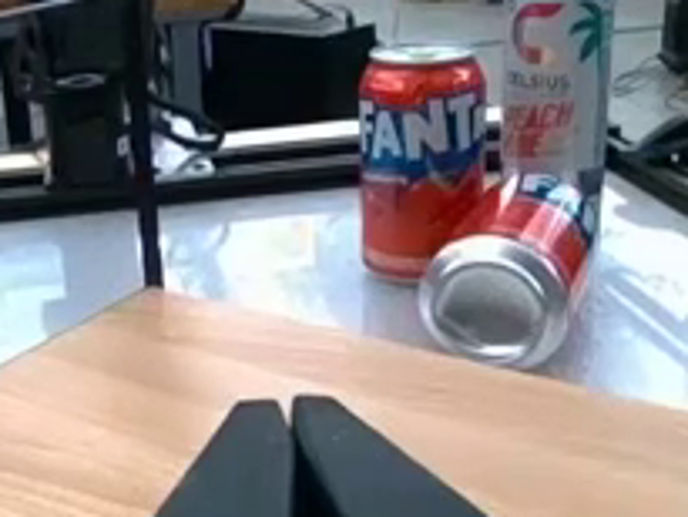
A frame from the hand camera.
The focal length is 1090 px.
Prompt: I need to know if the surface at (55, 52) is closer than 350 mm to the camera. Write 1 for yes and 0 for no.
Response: 0

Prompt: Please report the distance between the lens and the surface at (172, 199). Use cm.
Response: 78.4

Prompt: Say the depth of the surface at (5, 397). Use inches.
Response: 15.6

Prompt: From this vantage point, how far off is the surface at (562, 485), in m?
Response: 0.339

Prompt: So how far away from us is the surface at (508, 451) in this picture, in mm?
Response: 355

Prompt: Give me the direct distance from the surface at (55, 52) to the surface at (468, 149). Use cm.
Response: 29.9

